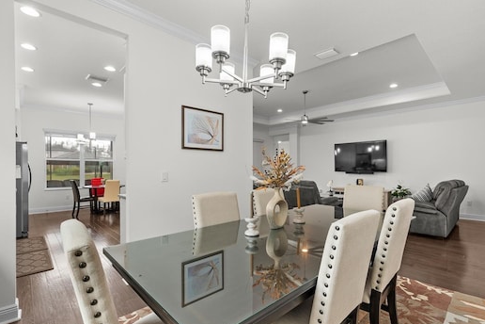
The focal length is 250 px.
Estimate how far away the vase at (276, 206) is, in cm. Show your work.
Opposite edges: (276, 187), (276, 229)
Real span ≈ 30.5 cm
Apparent span = 229 - 187 = 42 px
Distance from the camera = focal length * real span / apparent span = 250 * 30.5 / 42 = 181.5 cm
